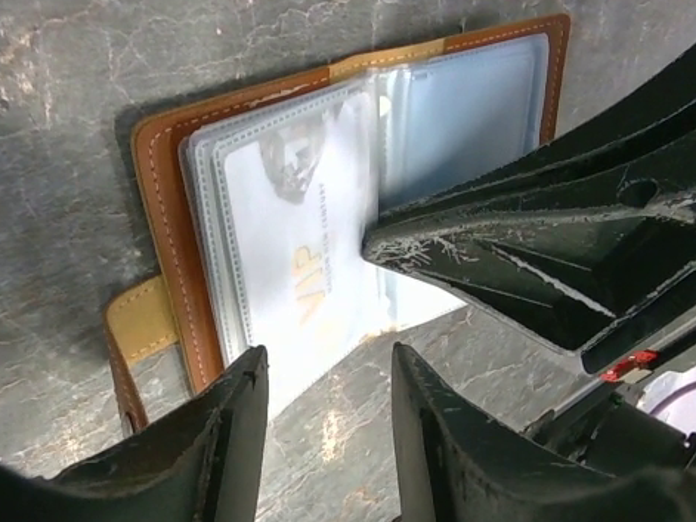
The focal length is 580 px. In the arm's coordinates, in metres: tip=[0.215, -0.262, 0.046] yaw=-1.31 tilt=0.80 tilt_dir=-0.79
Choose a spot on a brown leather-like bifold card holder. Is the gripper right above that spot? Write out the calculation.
Brown leather-like bifold card holder: pixel (167, 311)
Spot straight below the gripper: (264, 321)
Offset right in the picture: about -0.025 m
Offset up in the picture: about 0.009 m
Picture right, in the arm's axes = (cos(yaw), sin(yaw)) = (cos(-1.31), sin(-1.31)) = (0.258, -0.966)
Picture up, in the arm's axes = (-sin(yaw), cos(yaw)) = (0.966, 0.258)
Move = offset right * picture right + offset up * picture up = -0.025 * (0.258, -0.966) + 0.009 * (0.966, 0.258) = (0.002, 0.026) m
New position = tip + move = (0.215, -0.262) + (0.002, 0.026) = (0.217, -0.236) m
Length of the move = sqrt(0.002^2 + 0.026^2) = 0.026 m
Lined up (within 0.02 m)? 0.026 >= 0.02, so no
